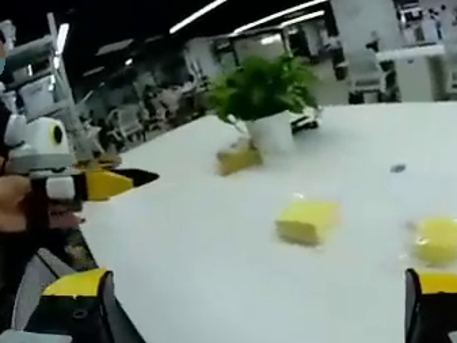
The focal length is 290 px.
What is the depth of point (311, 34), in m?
5.469
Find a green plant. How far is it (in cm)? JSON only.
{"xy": [263, 88], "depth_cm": 84.5}
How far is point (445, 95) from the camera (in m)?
2.784
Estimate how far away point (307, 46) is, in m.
5.516
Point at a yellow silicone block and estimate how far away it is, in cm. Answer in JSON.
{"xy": [441, 235], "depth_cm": 32.1}
